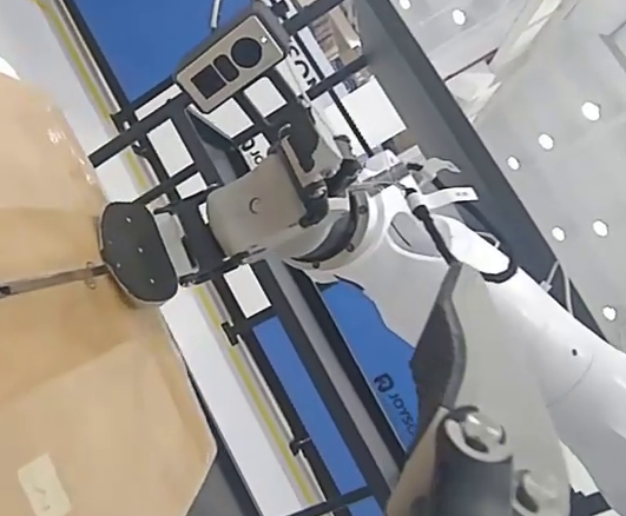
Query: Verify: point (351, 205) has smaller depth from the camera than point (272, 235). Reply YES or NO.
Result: NO
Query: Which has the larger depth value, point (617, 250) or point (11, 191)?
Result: The more distant is point (617, 250).
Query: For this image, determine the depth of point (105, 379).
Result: Looks like 22.5 cm.
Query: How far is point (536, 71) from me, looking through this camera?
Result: 571.2 cm, roughly.
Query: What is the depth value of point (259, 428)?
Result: Estimated at 292.0 cm.
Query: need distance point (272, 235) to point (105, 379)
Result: My estimate is 12.2 cm.
